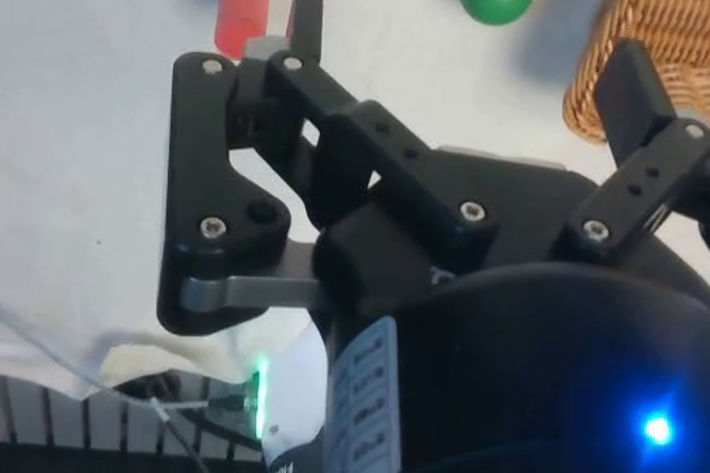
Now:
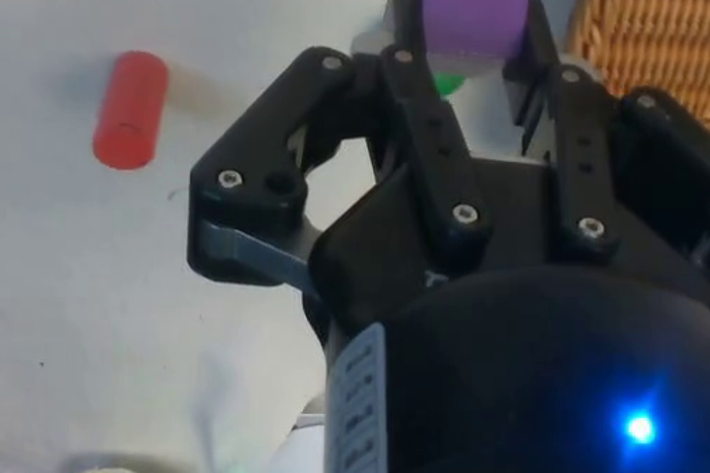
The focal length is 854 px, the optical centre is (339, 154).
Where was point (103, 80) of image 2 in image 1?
out of view
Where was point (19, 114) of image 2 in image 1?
[129, 7]
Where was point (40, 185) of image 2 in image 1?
[133, 73]
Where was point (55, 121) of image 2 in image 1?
[160, 17]
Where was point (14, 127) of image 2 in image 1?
[123, 18]
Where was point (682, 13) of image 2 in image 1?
out of view
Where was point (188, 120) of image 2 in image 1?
[275, 26]
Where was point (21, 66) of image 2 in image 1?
out of view
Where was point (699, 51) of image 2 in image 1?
out of view
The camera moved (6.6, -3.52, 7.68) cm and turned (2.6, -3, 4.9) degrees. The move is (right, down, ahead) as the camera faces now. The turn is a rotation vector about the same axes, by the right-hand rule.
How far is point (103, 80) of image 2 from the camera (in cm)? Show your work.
Same point in image 1: out of view, so can't triangulate
Estimated depth ≈ 45.4 cm
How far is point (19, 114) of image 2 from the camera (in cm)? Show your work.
Same point in image 1: (129, 7)
Lens distortion: small
Without the rotation = (129, 7) rotated by (-2.6, 3, -4.9) degrees = (167, 64)
Parallax in x = 167 − 19 = 148 px
Pixels from centre = 167 − 339 = -172 px
Depth = (focal length × move right − pixels from centre × move ahead) ÷ parallax = (854 × 6.6 − (-172) × 7.68) ÷ 148 = (5636.4 − (-1320.96)) ÷ 148 = 6957.36 ÷ 148 = 47.0 cm
